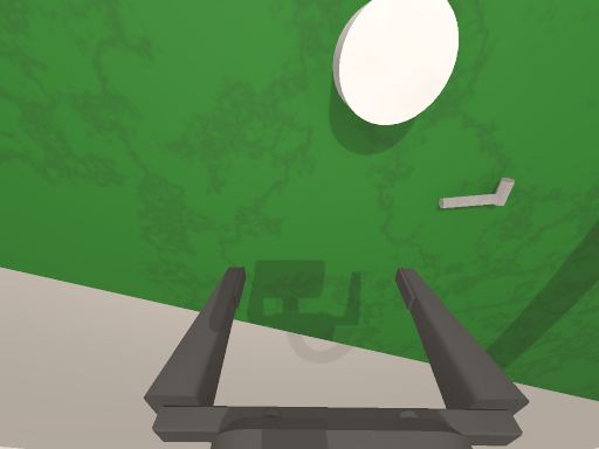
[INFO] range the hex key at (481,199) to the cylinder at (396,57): 12 centimetres
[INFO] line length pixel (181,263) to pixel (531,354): 44 centimetres
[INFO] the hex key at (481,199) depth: 17 centimetres
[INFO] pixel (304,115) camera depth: 14 centimetres
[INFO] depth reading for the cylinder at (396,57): 11 centimetres
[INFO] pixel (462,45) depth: 13 centimetres
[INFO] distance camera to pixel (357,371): 168 centimetres
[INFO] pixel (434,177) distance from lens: 17 centimetres
